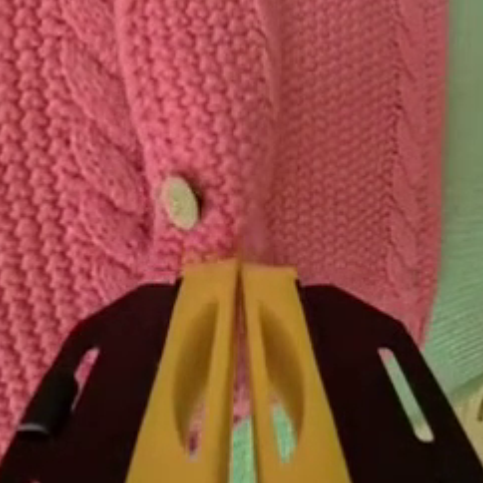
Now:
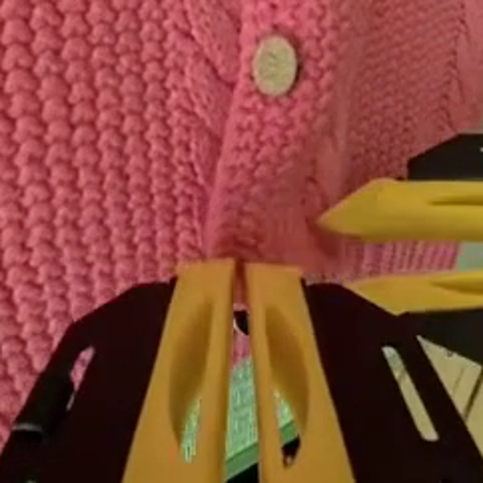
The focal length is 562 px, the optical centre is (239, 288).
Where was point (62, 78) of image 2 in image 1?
out of view
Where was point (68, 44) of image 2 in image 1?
out of view
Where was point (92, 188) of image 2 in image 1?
out of view
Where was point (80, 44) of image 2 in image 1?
out of view
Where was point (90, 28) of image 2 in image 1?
out of view
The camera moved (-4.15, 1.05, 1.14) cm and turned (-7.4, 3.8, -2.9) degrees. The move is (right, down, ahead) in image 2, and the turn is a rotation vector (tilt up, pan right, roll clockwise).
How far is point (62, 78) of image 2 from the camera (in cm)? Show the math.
Match in image 1: out of view, so can't triangulate
Depth: about 11.6 cm
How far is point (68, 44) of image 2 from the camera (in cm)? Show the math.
Match in image 1: out of view, so can't triangulate
Depth: about 11.4 cm
